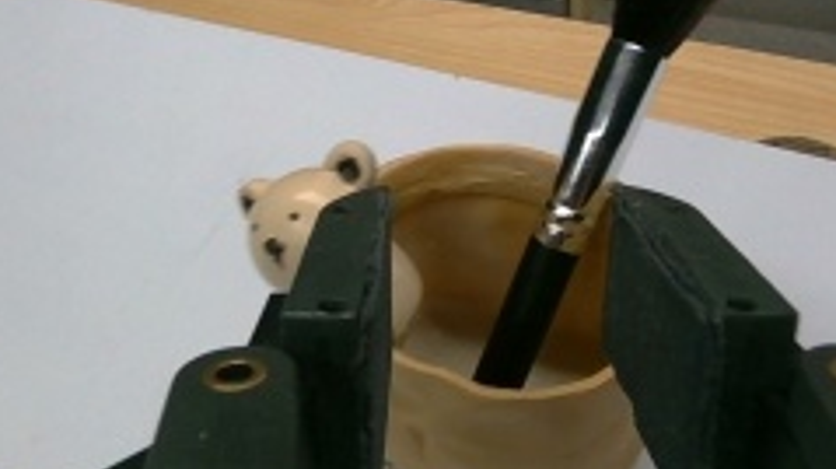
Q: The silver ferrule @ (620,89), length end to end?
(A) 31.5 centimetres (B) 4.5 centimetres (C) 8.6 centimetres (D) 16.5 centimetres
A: B
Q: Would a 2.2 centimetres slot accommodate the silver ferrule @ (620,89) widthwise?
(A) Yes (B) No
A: A
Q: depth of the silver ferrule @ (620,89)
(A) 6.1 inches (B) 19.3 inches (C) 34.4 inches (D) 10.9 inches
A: A
